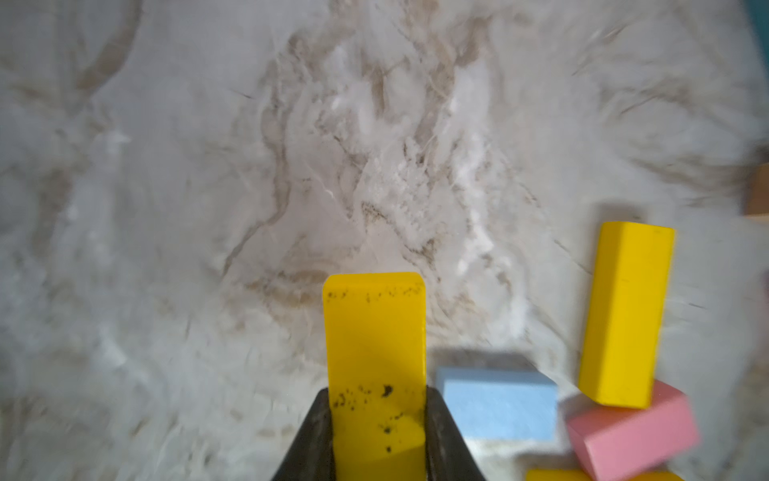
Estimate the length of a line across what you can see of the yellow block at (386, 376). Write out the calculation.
Physical size: about 2.9 cm
Edge pixels: (328, 377), (425, 376)
Apparent size = sqrt((425 - 328)^2 + (377 - 376)^2) = 97 px
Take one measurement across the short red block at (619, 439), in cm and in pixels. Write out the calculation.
Physical size: about 6.4 cm
Edge pixels: (578, 458), (690, 408)
Apparent size = sqrt((690 - 578)^2 + (458 - 408)^2) = 123 px
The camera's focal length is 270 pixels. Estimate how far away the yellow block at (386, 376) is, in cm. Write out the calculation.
Depth = focal length * physical size / apparent size = 270 * 2.9 / 97 = 8.1 cm
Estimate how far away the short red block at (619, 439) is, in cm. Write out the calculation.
Depth = focal length * physical size / apparent size = 270 * 6.4 / 123 = 14.0 cm
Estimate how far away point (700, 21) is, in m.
0.151
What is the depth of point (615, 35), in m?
0.148
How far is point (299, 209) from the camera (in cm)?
14.2
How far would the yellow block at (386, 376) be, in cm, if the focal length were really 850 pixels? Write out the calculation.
Depth = focal length * physical size / apparent size = 850 * 2.9 / 97 = 25.4 cm
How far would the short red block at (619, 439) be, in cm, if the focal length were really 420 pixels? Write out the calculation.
Depth = focal length * physical size / apparent size = 420 * 6.4 / 123 = 21.9 cm
